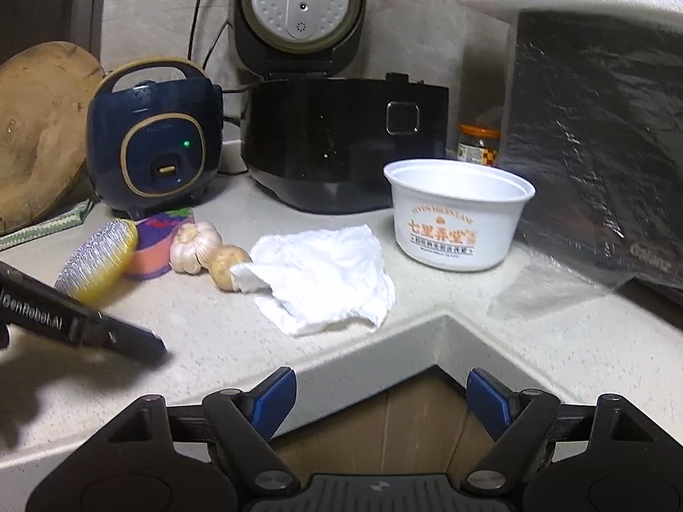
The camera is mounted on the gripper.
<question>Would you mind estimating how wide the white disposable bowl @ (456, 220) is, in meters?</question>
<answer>About 0.115 meters</answer>
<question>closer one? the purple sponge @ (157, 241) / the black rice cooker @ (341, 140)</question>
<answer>The purple sponge</answer>
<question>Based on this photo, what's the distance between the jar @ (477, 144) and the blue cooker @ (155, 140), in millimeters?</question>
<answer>About 428 millimeters</answer>
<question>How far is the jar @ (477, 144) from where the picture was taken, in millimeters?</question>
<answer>About 463 millimeters</answer>
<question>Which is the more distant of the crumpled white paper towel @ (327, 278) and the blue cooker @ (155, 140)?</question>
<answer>The blue cooker</answer>
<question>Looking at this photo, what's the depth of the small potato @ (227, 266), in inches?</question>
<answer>About 10.3 inches</answer>
